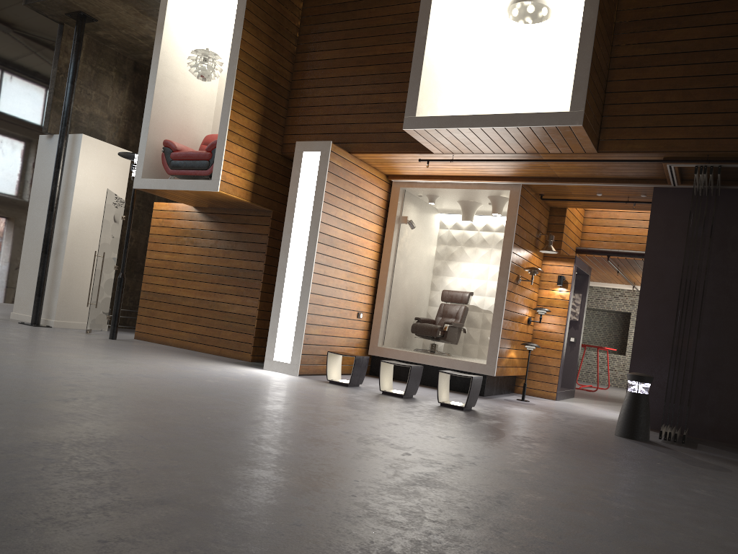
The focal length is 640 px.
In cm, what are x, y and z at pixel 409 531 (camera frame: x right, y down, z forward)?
(17, 93, 266)

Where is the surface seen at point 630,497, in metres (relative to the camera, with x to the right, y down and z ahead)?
(1.61, 1.15, 3.91)

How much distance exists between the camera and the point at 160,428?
3.96m

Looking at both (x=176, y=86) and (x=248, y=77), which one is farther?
(x=176, y=86)

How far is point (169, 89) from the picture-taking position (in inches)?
363

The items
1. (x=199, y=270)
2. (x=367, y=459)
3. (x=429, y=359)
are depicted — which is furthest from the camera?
(x=199, y=270)

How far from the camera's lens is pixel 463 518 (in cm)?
297

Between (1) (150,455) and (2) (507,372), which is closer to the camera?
(1) (150,455)

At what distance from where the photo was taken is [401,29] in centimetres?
850

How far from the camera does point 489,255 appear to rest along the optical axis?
10734 millimetres

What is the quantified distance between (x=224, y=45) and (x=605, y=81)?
596 centimetres

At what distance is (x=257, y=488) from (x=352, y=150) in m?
6.49

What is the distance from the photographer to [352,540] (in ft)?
8.07

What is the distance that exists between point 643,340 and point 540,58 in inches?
153

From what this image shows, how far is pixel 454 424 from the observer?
19.5ft

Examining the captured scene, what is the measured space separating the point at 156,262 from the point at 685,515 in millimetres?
8722

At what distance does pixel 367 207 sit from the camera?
30.6ft

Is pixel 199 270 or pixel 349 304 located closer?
pixel 349 304

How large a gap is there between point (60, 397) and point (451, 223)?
780cm

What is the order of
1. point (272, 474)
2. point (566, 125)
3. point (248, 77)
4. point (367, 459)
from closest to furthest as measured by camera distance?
point (272, 474) < point (367, 459) < point (566, 125) < point (248, 77)

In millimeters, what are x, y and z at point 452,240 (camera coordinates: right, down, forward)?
(1454, -1183, 11053)

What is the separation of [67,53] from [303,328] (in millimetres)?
6793

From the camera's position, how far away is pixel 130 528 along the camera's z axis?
2.26 meters
